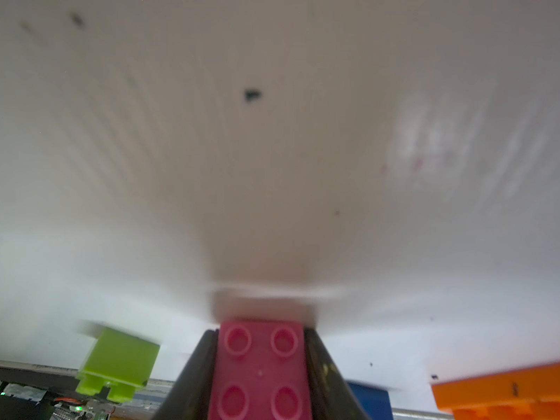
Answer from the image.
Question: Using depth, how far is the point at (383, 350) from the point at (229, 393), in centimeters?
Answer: 6.2

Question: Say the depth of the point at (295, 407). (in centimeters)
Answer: 7.1

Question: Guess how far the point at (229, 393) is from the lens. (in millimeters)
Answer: 70

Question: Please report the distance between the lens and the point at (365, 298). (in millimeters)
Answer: 71

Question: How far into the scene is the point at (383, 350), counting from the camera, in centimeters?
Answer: 9.7

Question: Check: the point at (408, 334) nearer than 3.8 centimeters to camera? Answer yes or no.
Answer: No.

